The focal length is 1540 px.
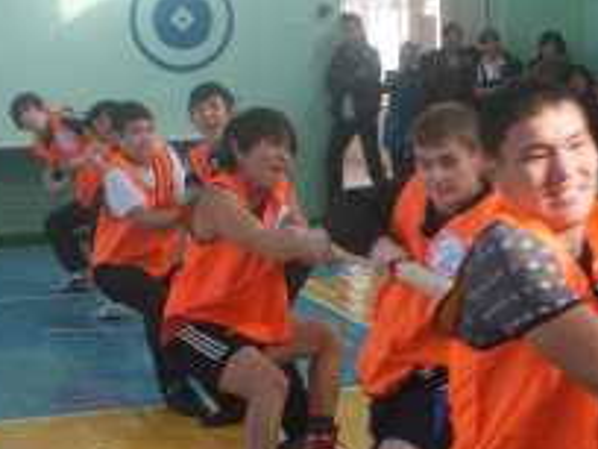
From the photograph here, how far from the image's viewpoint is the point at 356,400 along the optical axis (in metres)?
6.45

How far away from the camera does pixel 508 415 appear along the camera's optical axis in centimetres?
248

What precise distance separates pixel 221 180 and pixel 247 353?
21.1 inches

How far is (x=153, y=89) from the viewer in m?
11.9

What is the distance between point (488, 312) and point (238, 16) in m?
10.0

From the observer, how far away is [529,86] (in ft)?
8.42

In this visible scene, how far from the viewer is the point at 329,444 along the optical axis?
17.2ft

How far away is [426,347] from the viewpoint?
369 cm

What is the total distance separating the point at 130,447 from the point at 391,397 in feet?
7.38

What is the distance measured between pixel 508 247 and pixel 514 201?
0.24 metres

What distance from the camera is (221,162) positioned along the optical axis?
484 cm

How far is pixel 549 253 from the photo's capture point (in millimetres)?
2333

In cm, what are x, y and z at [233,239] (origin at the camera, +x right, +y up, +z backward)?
(-19, -4, -454)

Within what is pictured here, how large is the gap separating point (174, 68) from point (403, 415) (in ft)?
28.0

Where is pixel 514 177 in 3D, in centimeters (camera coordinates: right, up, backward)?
(35, 8, -252)

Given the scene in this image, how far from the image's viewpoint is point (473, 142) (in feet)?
11.5

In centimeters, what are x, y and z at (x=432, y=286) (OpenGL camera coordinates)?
(30, -14, -340)

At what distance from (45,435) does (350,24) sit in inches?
266
